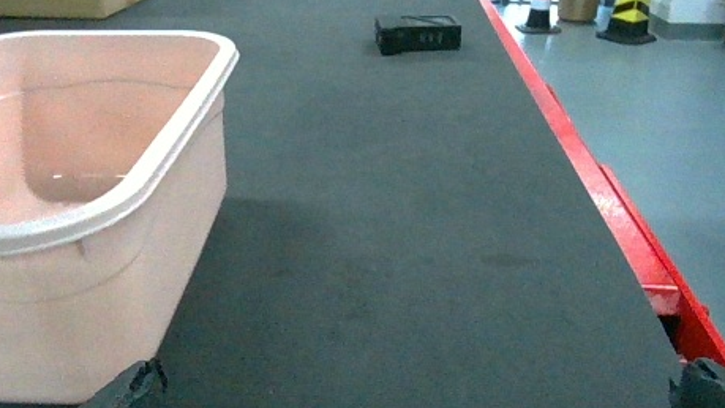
Query: Is the target, the box at column 18, row 239, left or right of where the fingers are?
Result: left
Query: Would a 92 mm advance of the TCP along its approach vector fall short of the box at column 18, row 239?
Result: Yes
